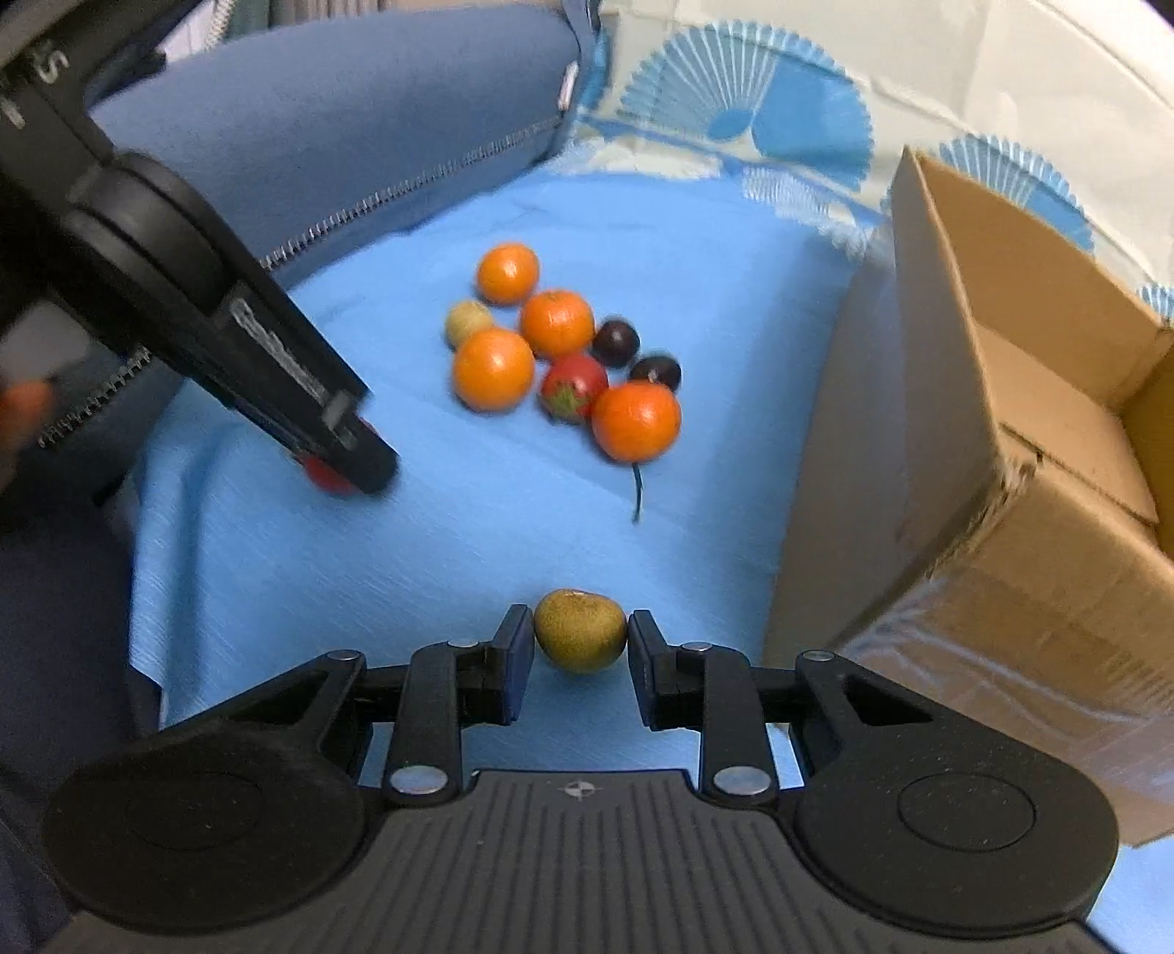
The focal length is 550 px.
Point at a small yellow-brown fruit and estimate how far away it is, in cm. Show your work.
Pixel: (580, 632)
Edge pixels: (580, 591), (580, 674)
Apparent size = 674 - 591 = 83 px
Actual size ≈ 2.3 cm
Depth = focal length × actual size / apparent size = 550 × 2.3 / 83 = 15.2 cm
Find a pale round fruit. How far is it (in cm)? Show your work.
Pixel: (467, 321)
Edge pixels: (444, 335), (487, 307)
Apparent size = √((487 - 444)² + (335 - 307)²) = 51 px
Actual size ≈ 2.7 cm
Depth = focal length × actual size / apparent size = 550 × 2.7 / 51 = 29.1 cm
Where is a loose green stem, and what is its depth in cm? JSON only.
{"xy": [638, 497], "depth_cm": 24.2}
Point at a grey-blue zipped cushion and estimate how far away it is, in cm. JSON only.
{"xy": [331, 140], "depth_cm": 26.5}
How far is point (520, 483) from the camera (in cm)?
23.9
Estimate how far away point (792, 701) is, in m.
0.086
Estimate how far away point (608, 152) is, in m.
0.518
